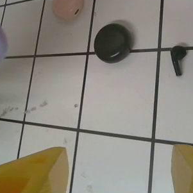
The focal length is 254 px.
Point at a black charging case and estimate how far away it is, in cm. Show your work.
Position in the image: (114, 43)
Edges: (98, 57), (127, 29)
Size in pixels = sqrt((127 - 98)^2 + (57 - 29)^2) = 40 px
Real size ≈ 4.8 cm
Depth = focal length * real size / size in pixels = 254 * 4.8 / 40 = 30.5 cm
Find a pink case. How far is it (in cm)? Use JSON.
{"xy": [67, 2], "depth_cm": 35.4}
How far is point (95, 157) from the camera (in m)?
0.297
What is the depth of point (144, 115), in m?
0.280
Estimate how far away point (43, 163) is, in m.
0.076
